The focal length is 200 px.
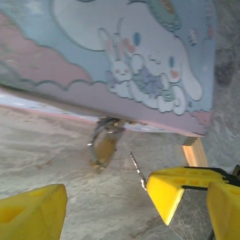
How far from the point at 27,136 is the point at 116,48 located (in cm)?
9.0

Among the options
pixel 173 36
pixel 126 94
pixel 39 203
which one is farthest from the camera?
pixel 173 36

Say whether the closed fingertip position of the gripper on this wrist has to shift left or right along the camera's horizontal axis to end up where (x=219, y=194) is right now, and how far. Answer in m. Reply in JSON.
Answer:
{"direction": "right", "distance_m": 0.033}

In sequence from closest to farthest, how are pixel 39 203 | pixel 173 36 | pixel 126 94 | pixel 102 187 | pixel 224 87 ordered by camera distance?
pixel 39 203, pixel 126 94, pixel 173 36, pixel 102 187, pixel 224 87

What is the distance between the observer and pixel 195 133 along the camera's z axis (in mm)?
154

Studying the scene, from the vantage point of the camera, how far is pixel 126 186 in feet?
0.666

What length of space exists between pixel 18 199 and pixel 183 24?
0.490ft

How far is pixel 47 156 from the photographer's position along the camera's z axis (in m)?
0.151

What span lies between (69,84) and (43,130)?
0.259 ft

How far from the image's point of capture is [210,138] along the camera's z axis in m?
0.335

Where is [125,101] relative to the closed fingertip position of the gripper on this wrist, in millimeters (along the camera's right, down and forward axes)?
(-5, -45, 11)

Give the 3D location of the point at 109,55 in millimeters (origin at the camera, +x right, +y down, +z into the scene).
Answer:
(-5, -32, 98)

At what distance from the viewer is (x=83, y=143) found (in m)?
0.172

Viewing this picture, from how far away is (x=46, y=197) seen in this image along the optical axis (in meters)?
0.077

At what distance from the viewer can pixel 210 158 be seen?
1.099ft

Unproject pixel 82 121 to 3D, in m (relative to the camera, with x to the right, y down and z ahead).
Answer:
(-0.032, 0.001, 0.171)

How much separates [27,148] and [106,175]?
0.249 ft

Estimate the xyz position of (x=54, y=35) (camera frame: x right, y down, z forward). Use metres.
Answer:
(-0.026, -0.034, 0.079)

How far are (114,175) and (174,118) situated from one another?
0.092 meters

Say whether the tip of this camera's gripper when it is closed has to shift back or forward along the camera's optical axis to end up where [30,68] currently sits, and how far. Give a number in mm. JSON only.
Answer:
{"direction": "back", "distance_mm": 19}

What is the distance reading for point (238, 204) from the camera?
2.54 inches

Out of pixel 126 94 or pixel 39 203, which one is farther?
pixel 126 94

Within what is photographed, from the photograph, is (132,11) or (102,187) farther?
(102,187)

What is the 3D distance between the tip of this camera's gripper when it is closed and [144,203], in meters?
0.142

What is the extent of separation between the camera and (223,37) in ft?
1.277

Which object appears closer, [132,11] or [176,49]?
[132,11]

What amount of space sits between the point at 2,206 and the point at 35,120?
0.082 metres
